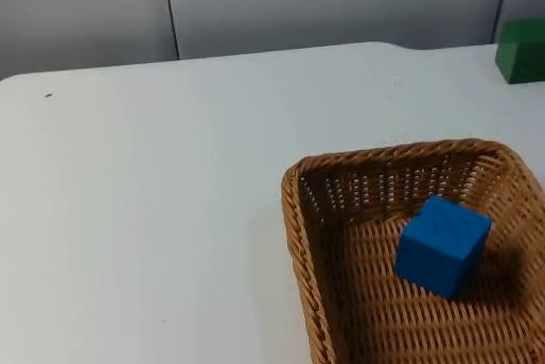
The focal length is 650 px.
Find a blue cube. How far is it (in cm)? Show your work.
Pixel: (439, 246)
Opposite edges: (422, 286), (459, 205)
Span in pixels = sqrt((459 - 422)^2 + (286 - 205)^2) = 89 px
Actual span ≈ 6.9 cm
Depth = focal length * actual span / span in pixels = 650 * 6.9 / 89 = 50.4 cm
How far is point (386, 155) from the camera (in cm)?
55.5
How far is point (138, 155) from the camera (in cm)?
70.3
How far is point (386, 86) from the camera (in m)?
0.738
